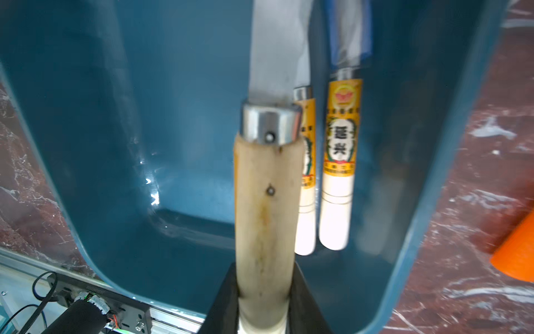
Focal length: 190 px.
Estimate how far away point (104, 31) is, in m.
0.159
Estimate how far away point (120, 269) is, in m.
0.179
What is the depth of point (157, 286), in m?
0.176
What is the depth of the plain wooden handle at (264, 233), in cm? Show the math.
True size: about 1.9 cm
Opposite edges: (235, 232), (295, 235)
Size in pixels = sqrt((295 - 235)^2 + (235 - 232)^2) = 60 px
Depth = focal length * true size / size in pixels = 190 * 1.9 / 60 = 6.0 cm
